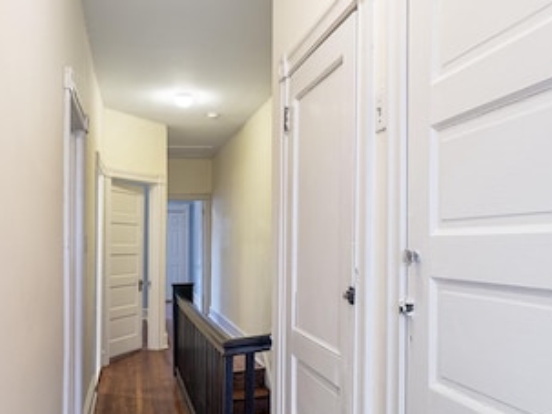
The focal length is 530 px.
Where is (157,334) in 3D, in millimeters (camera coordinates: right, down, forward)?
(-1338, 1481, 6153)

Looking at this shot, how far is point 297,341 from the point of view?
2.11 m

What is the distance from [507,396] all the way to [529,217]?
1.08 ft

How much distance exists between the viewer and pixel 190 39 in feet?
12.0

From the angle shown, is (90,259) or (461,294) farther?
(90,259)

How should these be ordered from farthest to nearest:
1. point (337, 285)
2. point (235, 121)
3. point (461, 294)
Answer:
1. point (235, 121)
2. point (337, 285)
3. point (461, 294)

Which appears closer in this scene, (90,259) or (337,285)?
(337,285)

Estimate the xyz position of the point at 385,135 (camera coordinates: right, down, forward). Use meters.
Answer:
(0.29, -0.19, 1.39)

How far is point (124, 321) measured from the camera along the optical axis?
5764mm

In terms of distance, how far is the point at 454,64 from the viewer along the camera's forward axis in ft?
3.65

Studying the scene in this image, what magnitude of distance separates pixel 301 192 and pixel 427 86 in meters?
1.00

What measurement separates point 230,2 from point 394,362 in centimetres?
249

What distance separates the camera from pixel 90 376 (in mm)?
3973

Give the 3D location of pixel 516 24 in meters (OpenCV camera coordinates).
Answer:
(0.44, -0.33, 0.93)

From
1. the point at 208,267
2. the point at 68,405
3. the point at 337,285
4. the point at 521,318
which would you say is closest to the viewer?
the point at 521,318

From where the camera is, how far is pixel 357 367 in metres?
1.49

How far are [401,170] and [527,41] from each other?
1.54 ft

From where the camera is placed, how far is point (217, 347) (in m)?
2.62

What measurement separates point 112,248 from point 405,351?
4634mm

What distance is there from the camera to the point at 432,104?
118cm

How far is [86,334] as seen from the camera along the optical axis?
378cm

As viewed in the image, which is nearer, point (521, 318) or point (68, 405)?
point (521, 318)

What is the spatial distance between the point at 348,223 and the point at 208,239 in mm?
7033
